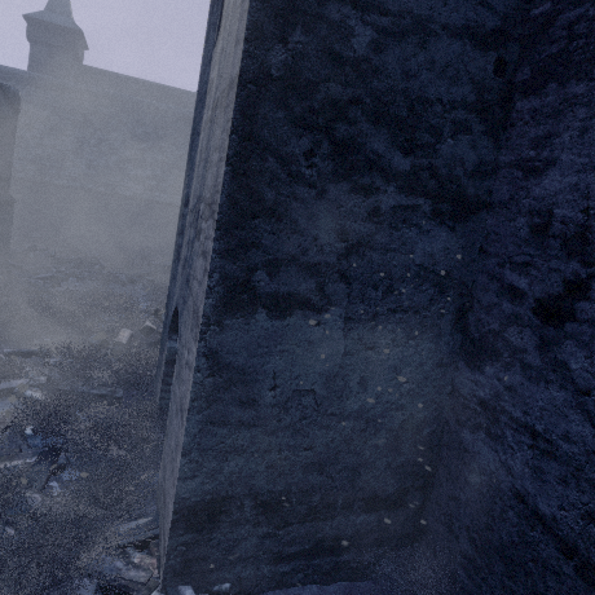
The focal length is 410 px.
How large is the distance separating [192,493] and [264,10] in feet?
11.9

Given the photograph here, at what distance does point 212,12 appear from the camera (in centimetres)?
497

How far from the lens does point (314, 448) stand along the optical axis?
144 inches

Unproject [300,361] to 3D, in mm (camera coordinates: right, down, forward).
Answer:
(21, 505, 3442)

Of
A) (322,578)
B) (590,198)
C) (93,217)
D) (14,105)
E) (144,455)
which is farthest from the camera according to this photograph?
(93,217)

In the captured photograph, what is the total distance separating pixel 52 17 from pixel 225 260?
41312mm

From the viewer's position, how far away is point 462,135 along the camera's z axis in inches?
138

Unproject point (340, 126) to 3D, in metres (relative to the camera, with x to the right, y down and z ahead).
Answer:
(0.34, -1.34, 3.12)

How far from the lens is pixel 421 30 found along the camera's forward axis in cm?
318

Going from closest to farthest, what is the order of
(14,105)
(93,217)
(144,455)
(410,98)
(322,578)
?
(410,98) < (322,578) < (144,455) < (14,105) < (93,217)

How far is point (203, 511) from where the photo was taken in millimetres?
3426

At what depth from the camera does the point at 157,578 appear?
11.7 ft

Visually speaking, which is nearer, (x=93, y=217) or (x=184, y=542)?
(x=184, y=542)

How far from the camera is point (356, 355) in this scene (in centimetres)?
361

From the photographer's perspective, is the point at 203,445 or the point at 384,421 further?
the point at 384,421

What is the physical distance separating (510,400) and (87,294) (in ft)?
31.9

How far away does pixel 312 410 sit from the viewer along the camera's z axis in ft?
11.7

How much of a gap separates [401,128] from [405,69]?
465 millimetres

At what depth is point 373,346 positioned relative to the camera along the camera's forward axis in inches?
144

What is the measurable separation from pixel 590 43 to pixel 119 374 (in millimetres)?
7159

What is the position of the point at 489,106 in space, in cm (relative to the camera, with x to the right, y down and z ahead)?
(168, -169, 355)

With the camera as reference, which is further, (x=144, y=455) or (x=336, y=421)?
(x=144, y=455)

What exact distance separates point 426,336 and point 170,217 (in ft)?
66.6
